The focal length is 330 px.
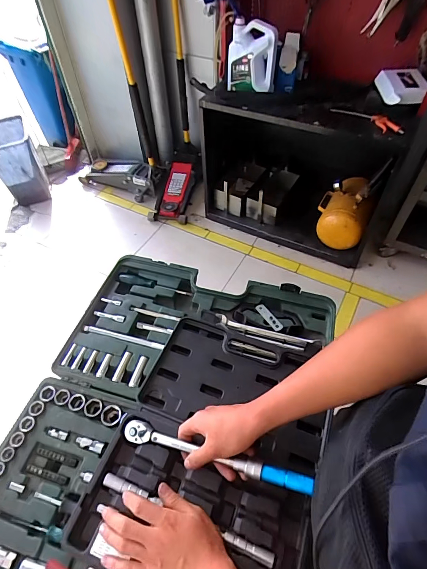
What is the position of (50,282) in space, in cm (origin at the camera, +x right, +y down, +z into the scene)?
(-89.9, -1.1, 183.8)

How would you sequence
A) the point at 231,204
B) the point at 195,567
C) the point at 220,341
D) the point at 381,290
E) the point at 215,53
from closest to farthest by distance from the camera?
the point at 195,567, the point at 220,341, the point at 215,53, the point at 381,290, the point at 231,204

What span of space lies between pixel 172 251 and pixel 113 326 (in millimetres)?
1283

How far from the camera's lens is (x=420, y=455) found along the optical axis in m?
0.260

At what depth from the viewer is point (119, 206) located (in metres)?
2.247

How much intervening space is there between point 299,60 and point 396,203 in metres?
0.863

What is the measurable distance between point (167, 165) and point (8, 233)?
1153mm

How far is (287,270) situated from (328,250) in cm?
25.0

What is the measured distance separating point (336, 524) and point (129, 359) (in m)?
0.457

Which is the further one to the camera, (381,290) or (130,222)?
(130,222)

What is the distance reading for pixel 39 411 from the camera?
606 millimetres

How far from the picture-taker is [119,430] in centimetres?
55.2

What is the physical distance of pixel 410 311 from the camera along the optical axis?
1.263 ft

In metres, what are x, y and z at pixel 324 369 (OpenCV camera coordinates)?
(0.142, 0.109, 0.428)

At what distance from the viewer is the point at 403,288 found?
1.787 metres

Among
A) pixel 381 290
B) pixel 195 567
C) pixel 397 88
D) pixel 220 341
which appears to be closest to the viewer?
pixel 195 567

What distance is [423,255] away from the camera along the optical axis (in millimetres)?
1764

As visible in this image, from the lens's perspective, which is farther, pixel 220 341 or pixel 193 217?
pixel 193 217

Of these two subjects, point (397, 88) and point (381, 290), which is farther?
point (381, 290)

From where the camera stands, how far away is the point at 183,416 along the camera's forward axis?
1.871ft

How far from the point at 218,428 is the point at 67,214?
6.914 ft

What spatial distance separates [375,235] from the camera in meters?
1.826

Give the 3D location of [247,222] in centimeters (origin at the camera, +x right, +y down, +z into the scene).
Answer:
(21.6, -39.1, 208.1)
